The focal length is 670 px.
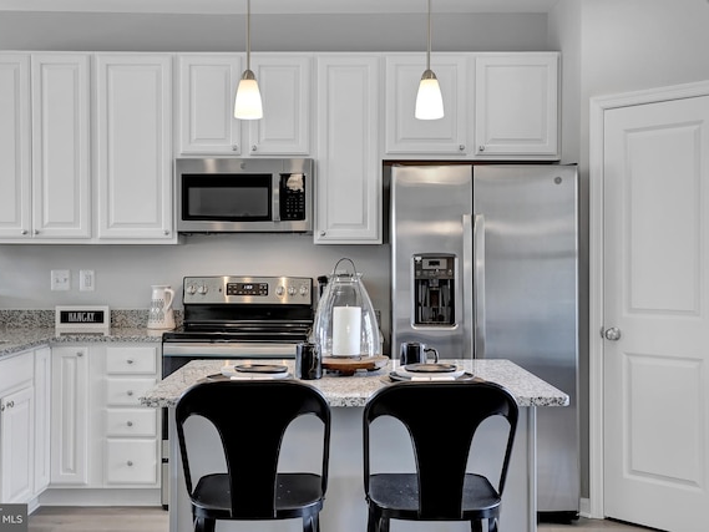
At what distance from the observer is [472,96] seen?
3.57 metres

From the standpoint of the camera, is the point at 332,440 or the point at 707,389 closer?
the point at 332,440

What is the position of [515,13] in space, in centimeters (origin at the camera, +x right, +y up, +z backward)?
(93, 147, -392)

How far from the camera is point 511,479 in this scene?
6.74ft

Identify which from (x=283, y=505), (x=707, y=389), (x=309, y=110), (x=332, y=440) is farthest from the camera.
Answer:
(x=309, y=110)

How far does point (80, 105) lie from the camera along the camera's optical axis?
3.53 metres

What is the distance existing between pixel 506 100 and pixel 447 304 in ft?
3.81

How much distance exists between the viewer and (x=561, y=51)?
11.9ft

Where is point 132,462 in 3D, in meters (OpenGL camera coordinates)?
(-1.11, -0.98, -3.32)

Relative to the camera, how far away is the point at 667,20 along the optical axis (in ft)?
10.3

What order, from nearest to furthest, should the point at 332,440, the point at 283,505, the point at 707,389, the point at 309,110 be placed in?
1. the point at 283,505
2. the point at 332,440
3. the point at 707,389
4. the point at 309,110

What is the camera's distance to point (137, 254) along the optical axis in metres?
3.89

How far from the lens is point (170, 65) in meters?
3.53

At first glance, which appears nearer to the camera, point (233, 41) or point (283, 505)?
point (283, 505)

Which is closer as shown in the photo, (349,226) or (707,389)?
(707,389)

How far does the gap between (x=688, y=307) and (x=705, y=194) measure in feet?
1.68

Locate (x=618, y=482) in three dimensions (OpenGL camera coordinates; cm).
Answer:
(128, -105, -327)

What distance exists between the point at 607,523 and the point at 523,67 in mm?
2325

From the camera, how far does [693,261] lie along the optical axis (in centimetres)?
307

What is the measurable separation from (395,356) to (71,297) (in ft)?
6.48

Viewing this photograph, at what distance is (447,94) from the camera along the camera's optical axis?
357cm

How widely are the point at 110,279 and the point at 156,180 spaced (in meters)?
0.74

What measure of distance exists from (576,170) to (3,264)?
320 centimetres
